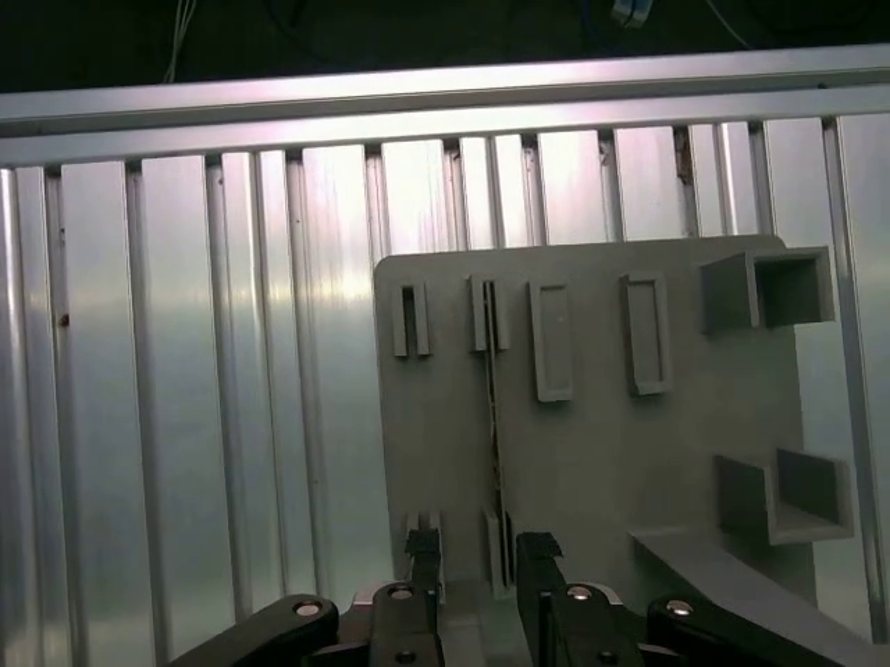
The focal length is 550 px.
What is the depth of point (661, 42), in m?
1.14
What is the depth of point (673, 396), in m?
0.27
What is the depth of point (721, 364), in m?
0.27
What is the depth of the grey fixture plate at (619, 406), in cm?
27.0
